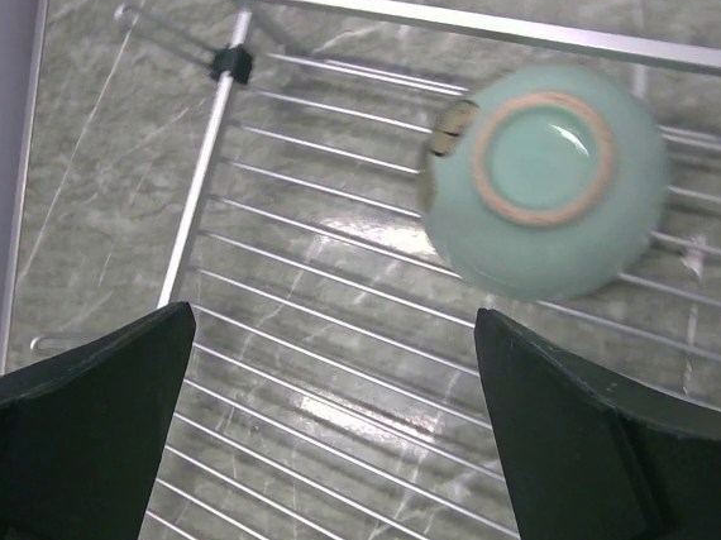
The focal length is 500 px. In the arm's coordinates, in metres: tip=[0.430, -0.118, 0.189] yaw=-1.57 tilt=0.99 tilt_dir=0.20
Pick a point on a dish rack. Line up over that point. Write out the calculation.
Dish rack: pixel (330, 435)
Going straight down, the gripper lands at: (420, 307)
Offset right in the picture ≈ -0.060 m
Offset up in the picture ≈ -0.087 m
Picture right, in the arm's axes = (cos(yaw), sin(yaw)) = (cos(-1.57), sin(-1.57)) = (0.001, -1.000)
Picture up, in the arm's axes = (-sin(yaw), cos(yaw)) = (1.000, 0.001)
Move = offset right × picture right + offset up × picture up = -0.060 × (0.001, -1.000) + (-0.087) × (1.000, 0.001) = (-0.087, 0.060) m
Goal = tip + move = (0.430, -0.118) + (-0.087, 0.060) = (0.343, -0.058) m
Length of the move = √((-0.087)² + 0.060²) = 0.106 m
Lined up before the move (within 0.02 m)? 0.106 ≥ 0.02, so no
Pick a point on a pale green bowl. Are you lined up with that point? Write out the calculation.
Pale green bowl: pixel (544, 178)
Going straight down, the gripper lands at: (420, 307)
Offset right in the picture ≈ 0.066 m
Offset up in the picture ≈ 0.054 m
Picture right, in the arm's axes = (cos(yaw), sin(yaw)) = (cos(-1.57), sin(-1.57)) = (0.001, -1.000)
Picture up, in the arm's axes = (-sin(yaw), cos(yaw)) = (1.000, 0.001)
Move = offset right × picture right + offset up × picture up = 0.066 × (0.001, -1.000) + 0.054 × (1.000, 0.001) = (0.054, -0.066) m
Goal = tip + move = (0.430, -0.118) + (0.054, -0.066) = (0.484, -0.184) m
Length of the move = √(0.054² + (-0.066)²) = 0.085 m
Lined up (within 0.02 m)? 0.085 ≥ 0.02, so no
